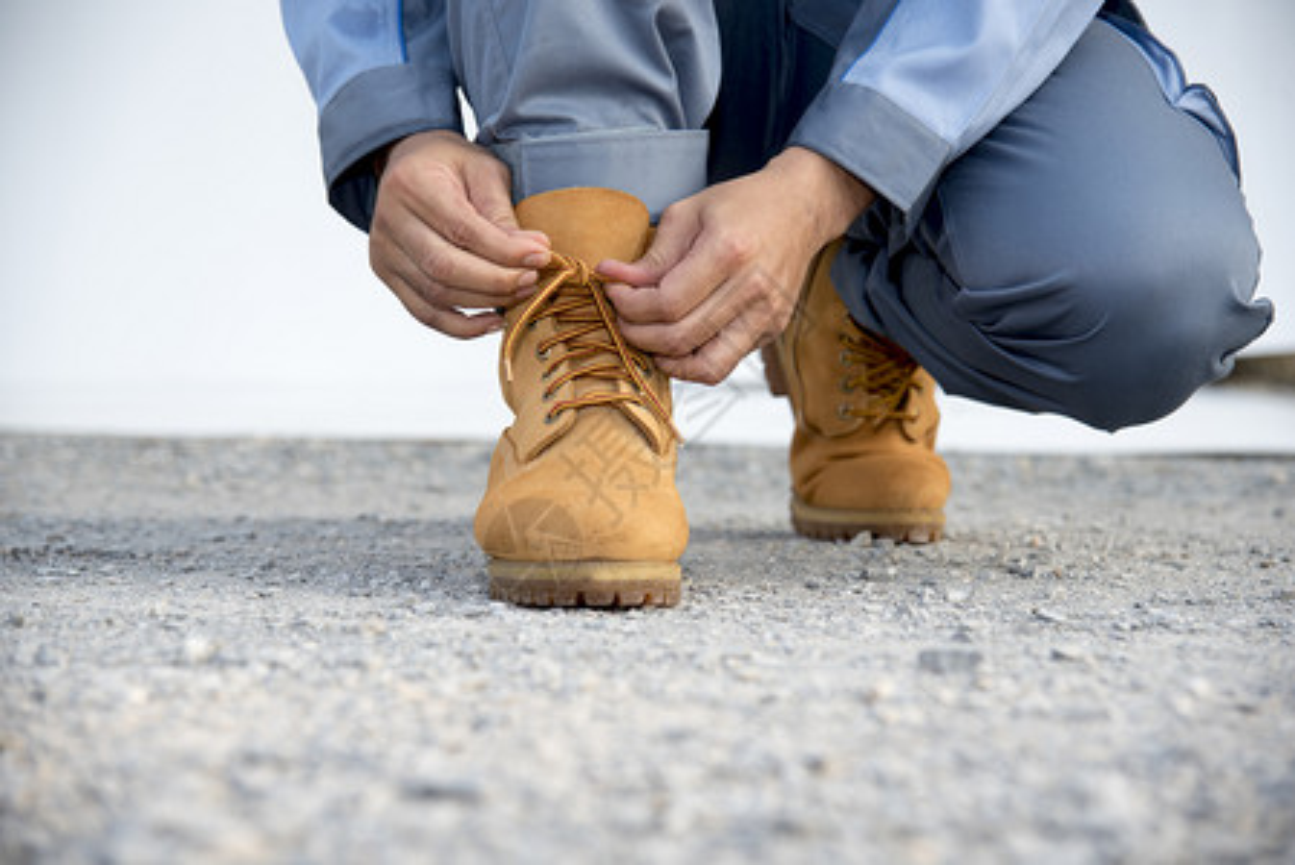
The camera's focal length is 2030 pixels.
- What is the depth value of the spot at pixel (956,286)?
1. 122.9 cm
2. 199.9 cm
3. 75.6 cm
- 1
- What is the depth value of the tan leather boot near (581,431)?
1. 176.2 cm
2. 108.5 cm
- 2
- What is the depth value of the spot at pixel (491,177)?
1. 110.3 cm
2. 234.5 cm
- 1
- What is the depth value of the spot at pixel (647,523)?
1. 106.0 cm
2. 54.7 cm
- 1
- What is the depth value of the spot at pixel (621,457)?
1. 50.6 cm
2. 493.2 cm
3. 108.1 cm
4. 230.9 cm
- 3
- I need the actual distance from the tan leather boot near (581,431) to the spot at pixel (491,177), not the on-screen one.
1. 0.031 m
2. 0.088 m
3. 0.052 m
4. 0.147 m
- 4
